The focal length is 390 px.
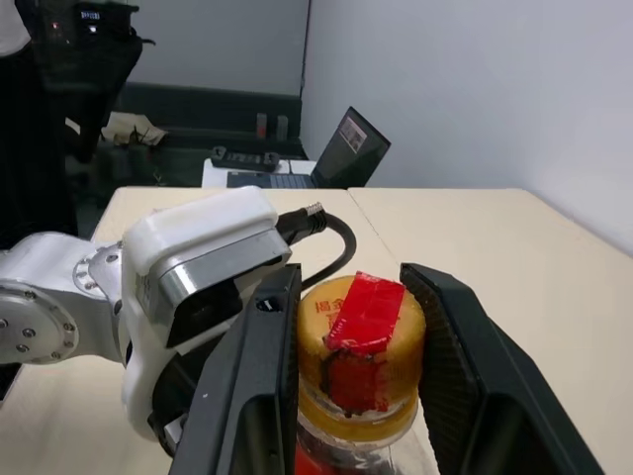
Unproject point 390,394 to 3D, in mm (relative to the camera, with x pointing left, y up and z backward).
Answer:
(-16, -31, -77)

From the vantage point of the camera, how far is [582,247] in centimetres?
58.8

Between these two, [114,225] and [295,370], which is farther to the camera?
[114,225]

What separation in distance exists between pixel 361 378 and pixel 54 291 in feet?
0.585

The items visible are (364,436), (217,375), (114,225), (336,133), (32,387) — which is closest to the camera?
(217,375)

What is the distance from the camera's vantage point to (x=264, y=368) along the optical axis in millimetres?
62

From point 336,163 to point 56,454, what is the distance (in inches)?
30.20

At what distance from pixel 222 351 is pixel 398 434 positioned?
0.047m

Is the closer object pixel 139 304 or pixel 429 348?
pixel 429 348

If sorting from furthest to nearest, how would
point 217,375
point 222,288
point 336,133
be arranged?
point 336,133
point 222,288
point 217,375

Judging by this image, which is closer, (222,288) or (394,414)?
(394,414)

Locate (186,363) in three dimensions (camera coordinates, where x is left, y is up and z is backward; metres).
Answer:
(0.044, -0.044, -0.136)

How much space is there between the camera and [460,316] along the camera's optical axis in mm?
72

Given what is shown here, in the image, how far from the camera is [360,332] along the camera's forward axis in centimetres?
7.5

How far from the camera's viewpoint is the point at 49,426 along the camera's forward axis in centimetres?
28.7

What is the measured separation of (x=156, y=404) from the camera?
0.147 m

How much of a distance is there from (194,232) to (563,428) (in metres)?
0.094

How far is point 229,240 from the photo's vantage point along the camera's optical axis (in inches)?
4.57

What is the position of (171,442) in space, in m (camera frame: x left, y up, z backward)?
(0.052, -0.077, -0.145)

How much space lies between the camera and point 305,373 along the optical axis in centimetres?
8.0

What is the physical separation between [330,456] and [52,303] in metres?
0.166

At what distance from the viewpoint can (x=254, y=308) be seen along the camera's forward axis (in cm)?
7.5

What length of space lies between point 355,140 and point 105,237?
23.07 inches
